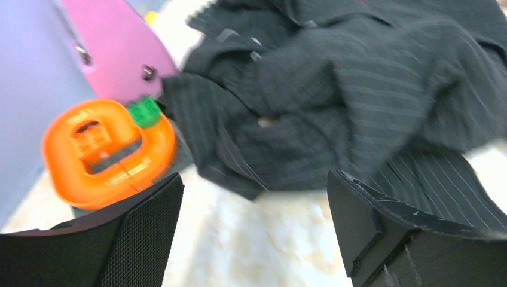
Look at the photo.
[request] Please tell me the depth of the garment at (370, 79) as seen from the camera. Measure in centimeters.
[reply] Roughly 19.1 centimetres.
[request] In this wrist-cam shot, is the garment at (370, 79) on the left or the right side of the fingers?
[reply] Right.
